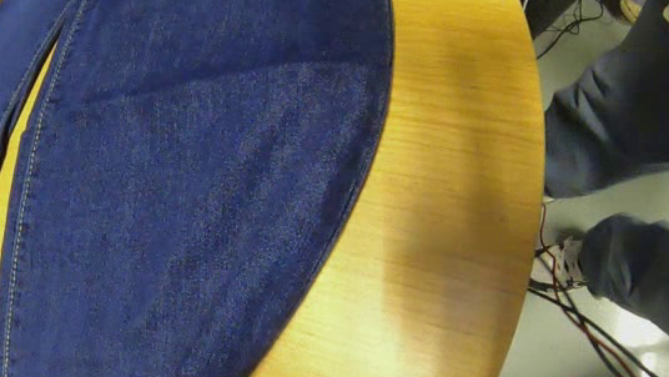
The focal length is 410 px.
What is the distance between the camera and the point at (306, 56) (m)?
0.155 m or so.
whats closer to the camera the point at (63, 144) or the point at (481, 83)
That would be the point at (481, 83).
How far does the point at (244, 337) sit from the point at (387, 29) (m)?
I get 0.147 m.
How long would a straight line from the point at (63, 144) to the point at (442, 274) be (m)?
0.190 m or so.
